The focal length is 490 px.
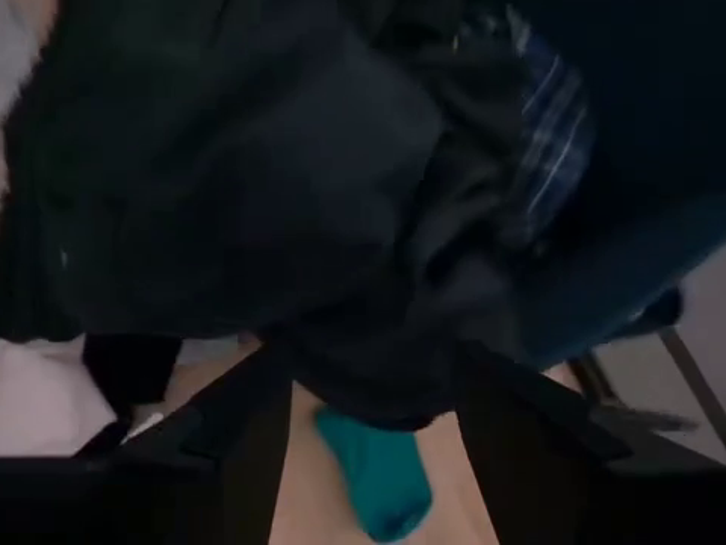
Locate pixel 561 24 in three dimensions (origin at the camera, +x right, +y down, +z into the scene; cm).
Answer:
(14.8, -18.5, 37.8)

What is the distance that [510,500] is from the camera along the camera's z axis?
0.081 meters

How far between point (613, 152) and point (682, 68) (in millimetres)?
67

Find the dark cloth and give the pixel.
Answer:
[357, 377]

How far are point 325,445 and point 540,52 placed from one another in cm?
35.1

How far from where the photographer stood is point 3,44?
1.282 ft

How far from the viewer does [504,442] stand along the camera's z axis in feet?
0.270

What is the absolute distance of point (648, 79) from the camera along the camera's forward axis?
0.350 meters

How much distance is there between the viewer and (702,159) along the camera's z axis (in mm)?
340

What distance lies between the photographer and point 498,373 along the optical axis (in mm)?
87

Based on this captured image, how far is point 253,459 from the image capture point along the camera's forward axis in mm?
70

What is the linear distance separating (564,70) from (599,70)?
0.024 meters

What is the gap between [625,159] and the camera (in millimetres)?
378

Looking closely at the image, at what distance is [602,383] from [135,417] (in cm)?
43.5

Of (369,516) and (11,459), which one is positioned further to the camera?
(369,516)

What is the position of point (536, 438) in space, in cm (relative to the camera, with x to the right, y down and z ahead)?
(2.5, 2.4, 7.3)

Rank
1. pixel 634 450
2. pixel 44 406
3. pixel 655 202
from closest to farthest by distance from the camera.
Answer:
pixel 634 450
pixel 44 406
pixel 655 202

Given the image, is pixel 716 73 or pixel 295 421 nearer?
pixel 716 73
